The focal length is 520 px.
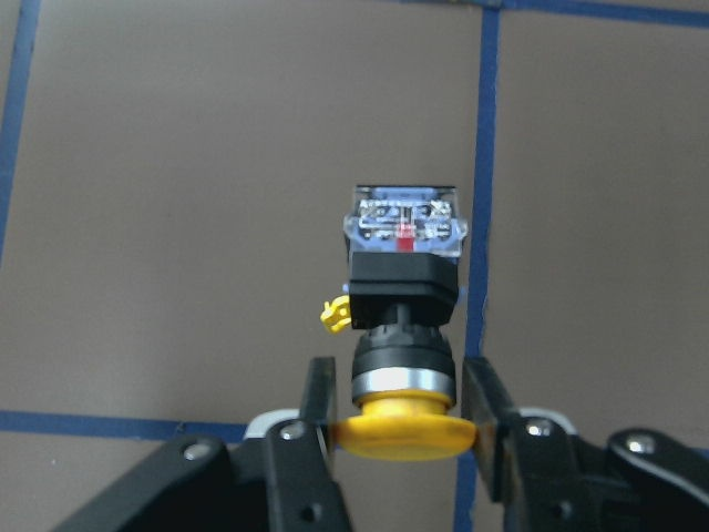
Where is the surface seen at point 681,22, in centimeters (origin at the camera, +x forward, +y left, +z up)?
(27.6, -17.0, 12.9)

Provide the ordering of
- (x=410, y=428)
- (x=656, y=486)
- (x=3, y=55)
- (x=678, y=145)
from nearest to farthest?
(x=656, y=486) → (x=410, y=428) → (x=3, y=55) → (x=678, y=145)

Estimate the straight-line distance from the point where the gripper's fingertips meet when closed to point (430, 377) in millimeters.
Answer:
30

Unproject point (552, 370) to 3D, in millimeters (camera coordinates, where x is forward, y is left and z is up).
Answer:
(278, -101, -57)

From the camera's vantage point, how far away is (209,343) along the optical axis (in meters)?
0.261

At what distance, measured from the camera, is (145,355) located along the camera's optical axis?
25.9cm

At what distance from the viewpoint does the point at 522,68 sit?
0.269 metres

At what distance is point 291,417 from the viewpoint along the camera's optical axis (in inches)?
5.07

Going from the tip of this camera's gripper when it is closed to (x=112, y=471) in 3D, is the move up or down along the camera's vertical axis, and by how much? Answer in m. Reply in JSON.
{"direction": "down", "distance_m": 0.066}

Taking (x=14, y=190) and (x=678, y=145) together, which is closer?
(x=14, y=190)

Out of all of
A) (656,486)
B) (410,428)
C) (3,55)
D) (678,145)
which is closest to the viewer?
(656,486)

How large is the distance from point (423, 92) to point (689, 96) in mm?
145

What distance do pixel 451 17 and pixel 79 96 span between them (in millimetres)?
189

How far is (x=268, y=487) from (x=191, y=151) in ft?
0.673

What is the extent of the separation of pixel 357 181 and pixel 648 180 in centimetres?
15.7

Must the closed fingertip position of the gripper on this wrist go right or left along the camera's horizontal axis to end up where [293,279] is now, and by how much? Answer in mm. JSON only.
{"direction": "left", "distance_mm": 47}

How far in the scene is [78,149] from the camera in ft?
0.824

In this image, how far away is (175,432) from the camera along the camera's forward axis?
262 mm

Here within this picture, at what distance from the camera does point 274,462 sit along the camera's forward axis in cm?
9.9

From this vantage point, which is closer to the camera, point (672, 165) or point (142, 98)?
point (142, 98)

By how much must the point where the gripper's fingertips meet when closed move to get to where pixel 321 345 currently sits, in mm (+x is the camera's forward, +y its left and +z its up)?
(107, 33, -3)

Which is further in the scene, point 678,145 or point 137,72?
point 678,145

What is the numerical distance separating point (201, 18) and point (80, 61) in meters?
0.062

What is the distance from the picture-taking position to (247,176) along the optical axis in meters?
0.259

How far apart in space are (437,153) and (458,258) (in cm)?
12.7

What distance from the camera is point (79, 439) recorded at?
25.8cm

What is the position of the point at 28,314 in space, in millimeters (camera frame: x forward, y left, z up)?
(253, 164, -24)
